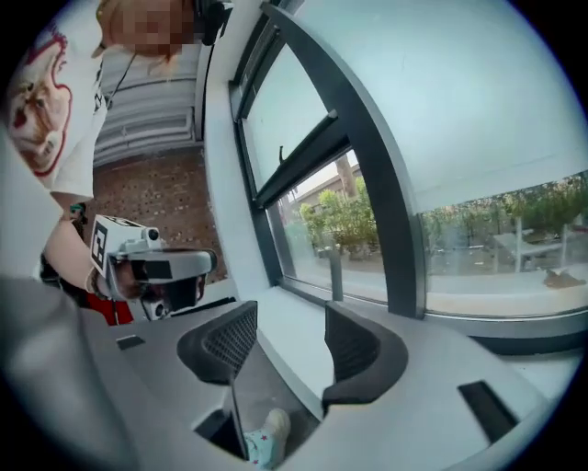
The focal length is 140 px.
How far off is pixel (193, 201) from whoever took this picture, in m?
1.808m
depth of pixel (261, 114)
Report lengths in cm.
76.3cm
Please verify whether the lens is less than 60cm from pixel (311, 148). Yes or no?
Yes
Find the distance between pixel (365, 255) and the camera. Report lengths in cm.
47.6cm
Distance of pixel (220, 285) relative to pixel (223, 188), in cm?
150.7cm
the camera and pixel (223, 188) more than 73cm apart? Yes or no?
Yes
